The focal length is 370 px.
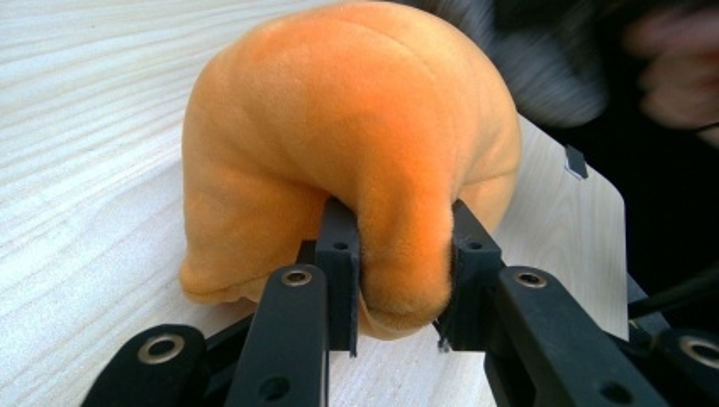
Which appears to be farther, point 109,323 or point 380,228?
point 109,323

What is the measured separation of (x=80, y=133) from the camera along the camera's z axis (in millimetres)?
173

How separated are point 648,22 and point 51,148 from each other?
0.27 metres

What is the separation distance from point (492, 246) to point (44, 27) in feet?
0.85

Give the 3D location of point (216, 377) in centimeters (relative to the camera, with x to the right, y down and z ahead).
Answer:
(-2.5, 3.0, 6.3)

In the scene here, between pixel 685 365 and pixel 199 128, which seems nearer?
pixel 685 365

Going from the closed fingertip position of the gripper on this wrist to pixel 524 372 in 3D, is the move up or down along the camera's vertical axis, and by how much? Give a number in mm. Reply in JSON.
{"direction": "down", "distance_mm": 24}

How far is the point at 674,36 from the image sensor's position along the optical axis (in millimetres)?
158

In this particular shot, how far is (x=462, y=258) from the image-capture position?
76mm

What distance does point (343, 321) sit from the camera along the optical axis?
80 mm

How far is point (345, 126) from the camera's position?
0.255ft

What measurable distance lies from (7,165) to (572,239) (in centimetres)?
34.6

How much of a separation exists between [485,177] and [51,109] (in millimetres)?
199

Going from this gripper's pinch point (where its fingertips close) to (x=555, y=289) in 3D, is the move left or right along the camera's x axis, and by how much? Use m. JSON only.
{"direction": "right", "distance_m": 0.026}

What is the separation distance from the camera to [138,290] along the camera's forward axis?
14.2 centimetres

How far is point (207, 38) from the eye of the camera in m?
0.26

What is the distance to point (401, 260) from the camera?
0.259ft

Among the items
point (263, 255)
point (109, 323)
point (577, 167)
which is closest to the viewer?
point (263, 255)

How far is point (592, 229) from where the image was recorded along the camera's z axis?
313 mm

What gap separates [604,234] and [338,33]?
0.33m

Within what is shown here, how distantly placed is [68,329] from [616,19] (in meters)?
0.25

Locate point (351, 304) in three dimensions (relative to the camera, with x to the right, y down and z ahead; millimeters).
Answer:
(-2, 22, 79)

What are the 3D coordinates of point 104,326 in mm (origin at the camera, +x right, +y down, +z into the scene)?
(-92, 44, 131)

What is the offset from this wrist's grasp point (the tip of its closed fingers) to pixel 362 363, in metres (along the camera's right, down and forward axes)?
(-0.009, 0.063, 0.048)

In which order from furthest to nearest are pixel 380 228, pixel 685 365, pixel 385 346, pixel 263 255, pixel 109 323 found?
pixel 385 346
pixel 109 323
pixel 263 255
pixel 380 228
pixel 685 365

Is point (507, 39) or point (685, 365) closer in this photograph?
point (685, 365)

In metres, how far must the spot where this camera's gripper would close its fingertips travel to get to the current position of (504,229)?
0.18
